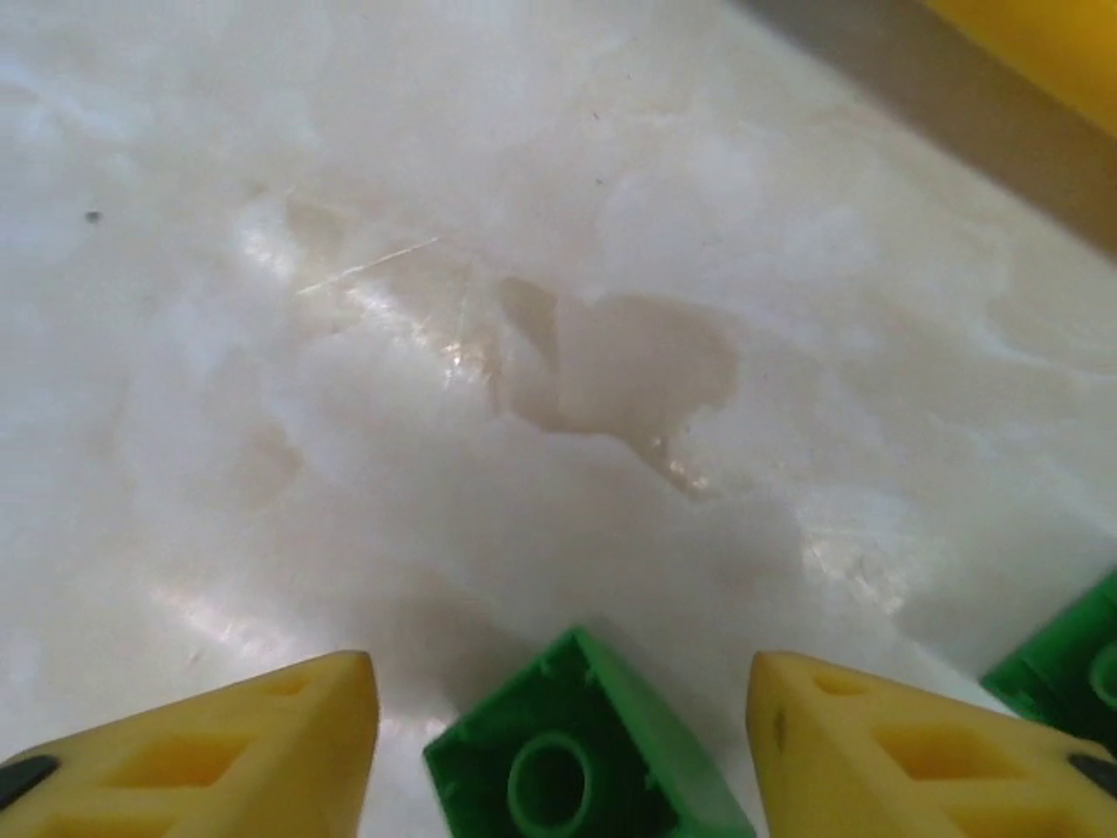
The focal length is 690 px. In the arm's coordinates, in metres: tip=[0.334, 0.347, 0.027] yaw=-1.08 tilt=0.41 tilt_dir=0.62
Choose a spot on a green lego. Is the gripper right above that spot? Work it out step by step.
Green lego: pixel (568, 746)
Spot straight below the gripper: (566, 661)
Error right in the picture ≈ 0.001 m
Error up in the picture ≈ -0.009 m
Picture right, in the arm's axes = (cos(yaw), sin(yaw)) = (cos(-1.08), sin(-1.08)) = (0.471, -0.882)
Picture up, in the arm's axes = (-sin(yaw), cos(yaw)) = (0.882, 0.471)
Move = error right * picture right + error up * picture up = 0.001 * (0.471, -0.882) + (-0.009) * (0.882, 0.471) = (-0.007, -0.005) m
Goal = tip + move = (0.334, 0.347) + (-0.007, -0.005) = (0.327, 0.342) m
Distance to move = sqrt((-0.007)^2 + (-0.005)^2) = 0.009 m
Lined up (within 0.02 m)? 0.009 < 0.02, so yes
